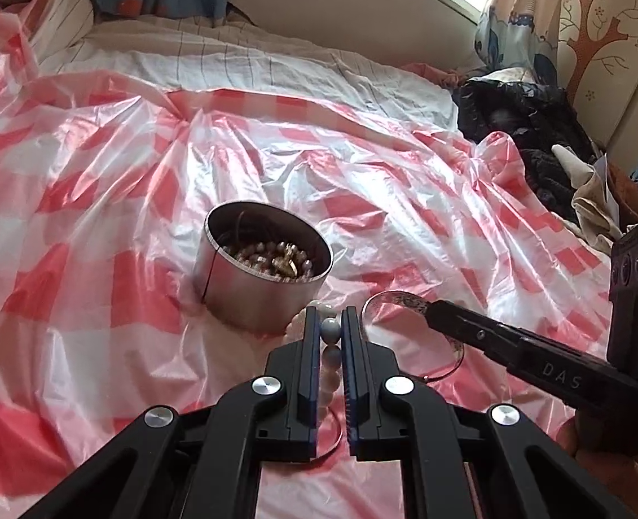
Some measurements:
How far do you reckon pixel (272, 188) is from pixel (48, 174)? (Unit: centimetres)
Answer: Looks like 24.4 cm.
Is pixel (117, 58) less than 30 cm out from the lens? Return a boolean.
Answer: False
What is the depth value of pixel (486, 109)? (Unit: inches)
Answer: Approximately 32.5 in.
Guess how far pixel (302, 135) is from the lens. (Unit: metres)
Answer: Estimated at 0.529 m.
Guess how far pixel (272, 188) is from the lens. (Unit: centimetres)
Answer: Roughly 38.7 cm from the viewpoint.
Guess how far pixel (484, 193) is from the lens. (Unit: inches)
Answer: It's about 22.4 in away.
